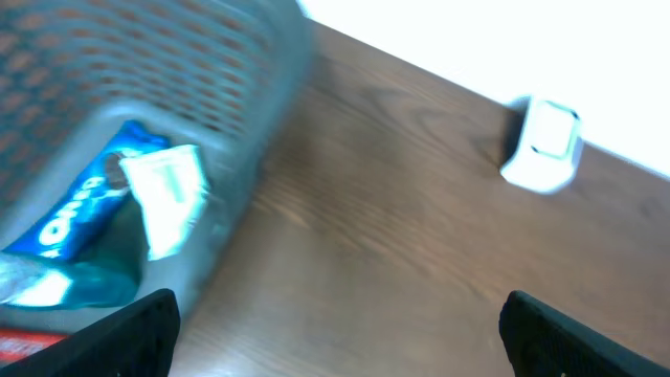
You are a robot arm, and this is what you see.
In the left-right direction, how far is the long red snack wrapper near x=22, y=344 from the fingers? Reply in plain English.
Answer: 31.8 cm to the left to line up with the long red snack wrapper near x=22, y=344.
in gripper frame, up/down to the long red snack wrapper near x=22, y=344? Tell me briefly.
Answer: 21.8 cm down in the tool frame.
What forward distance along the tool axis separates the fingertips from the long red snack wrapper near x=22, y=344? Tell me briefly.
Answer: 16.5 cm from the fingertips.
